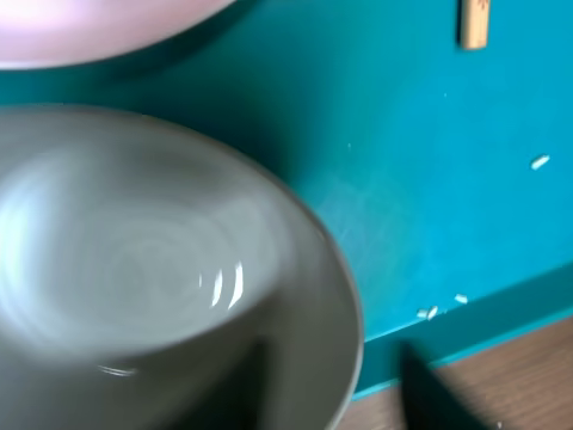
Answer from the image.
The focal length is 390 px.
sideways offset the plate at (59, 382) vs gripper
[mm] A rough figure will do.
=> left by 91 millimetres
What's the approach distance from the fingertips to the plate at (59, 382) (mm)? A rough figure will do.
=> 19 millimetres
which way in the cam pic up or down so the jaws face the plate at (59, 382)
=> down
